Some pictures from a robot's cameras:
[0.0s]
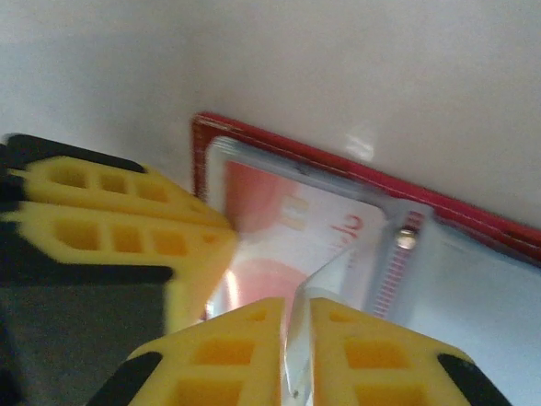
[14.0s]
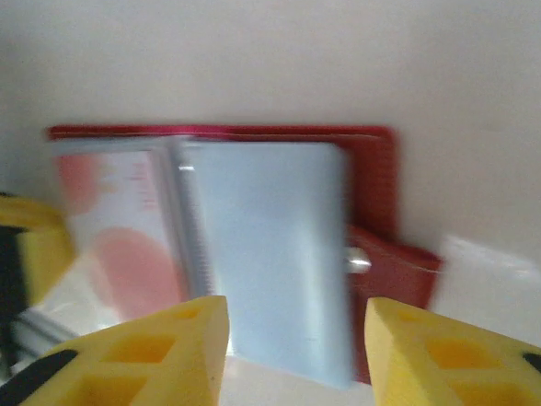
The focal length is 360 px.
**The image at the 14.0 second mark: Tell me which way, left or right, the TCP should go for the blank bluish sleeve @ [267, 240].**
Left.

